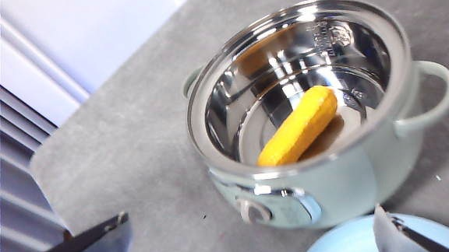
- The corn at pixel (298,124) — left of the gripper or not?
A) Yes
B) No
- B
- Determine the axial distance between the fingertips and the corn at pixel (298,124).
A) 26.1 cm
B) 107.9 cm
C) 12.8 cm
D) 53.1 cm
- A
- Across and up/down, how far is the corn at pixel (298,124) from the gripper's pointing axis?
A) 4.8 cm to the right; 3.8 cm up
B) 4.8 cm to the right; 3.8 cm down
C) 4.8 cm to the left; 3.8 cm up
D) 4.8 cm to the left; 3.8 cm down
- B
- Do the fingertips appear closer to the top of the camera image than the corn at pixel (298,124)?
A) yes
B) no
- B
